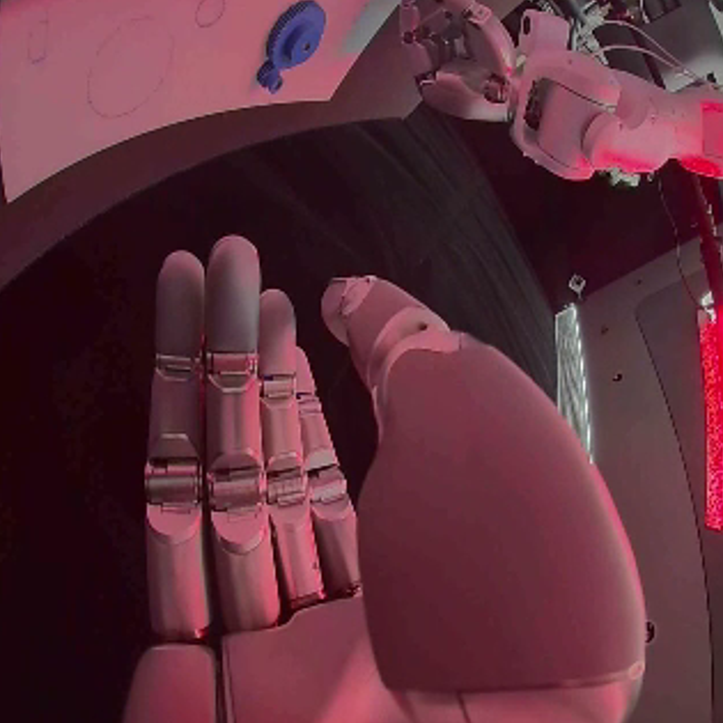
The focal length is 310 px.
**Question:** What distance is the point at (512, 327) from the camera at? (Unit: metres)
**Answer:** That's 1.935 m.

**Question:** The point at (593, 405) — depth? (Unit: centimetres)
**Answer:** About 198.4 cm.

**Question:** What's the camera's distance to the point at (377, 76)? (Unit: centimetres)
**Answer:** Maybe 45.0 cm.

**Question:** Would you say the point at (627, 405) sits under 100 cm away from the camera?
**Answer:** no

